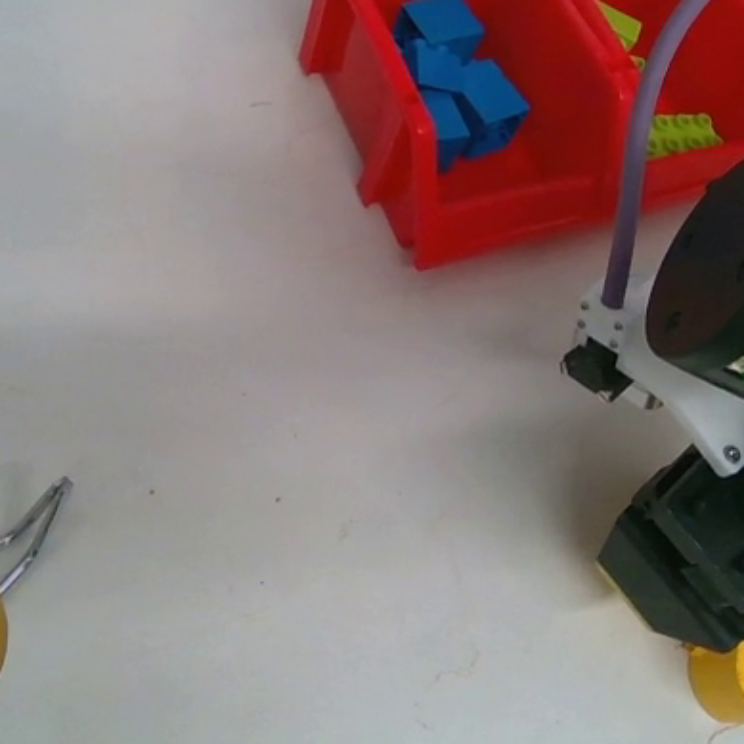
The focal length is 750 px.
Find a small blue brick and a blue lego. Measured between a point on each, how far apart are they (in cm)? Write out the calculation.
Small blue brick: pixel (442, 20), depth ≈ 41.4 cm
Blue lego: pixel (492, 106), depth ≈ 39.3 cm
Gap across the image ≈ 5.9 cm
Depth gap = 41.4 − 39.3 = 2.1 cm
Total distance = √(gap across the image² + depth gap²) = √(5.9² + 2.1²) = 6.3 cm
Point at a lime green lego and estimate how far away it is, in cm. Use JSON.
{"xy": [676, 131], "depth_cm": 43.8}
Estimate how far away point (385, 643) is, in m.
0.295
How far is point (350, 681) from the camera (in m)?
0.286
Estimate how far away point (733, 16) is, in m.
0.420
